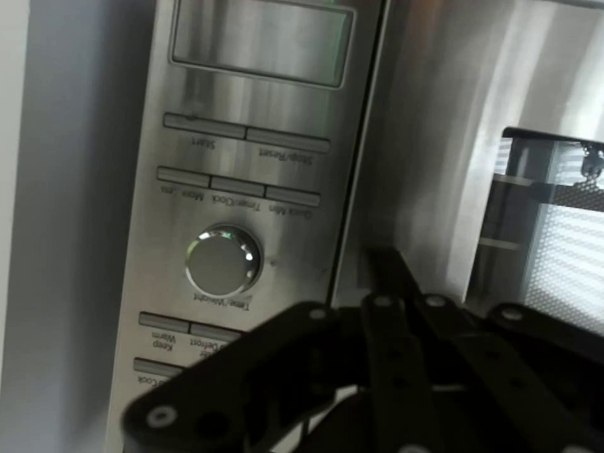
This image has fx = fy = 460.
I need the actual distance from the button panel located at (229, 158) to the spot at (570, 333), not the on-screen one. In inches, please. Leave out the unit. 5.1
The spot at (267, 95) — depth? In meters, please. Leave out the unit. 0.182
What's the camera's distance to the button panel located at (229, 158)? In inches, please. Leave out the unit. 7.3
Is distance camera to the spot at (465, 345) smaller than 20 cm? yes
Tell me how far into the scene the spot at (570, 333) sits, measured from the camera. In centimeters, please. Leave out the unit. 11.3
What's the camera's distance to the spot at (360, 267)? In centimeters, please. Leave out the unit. 18.9
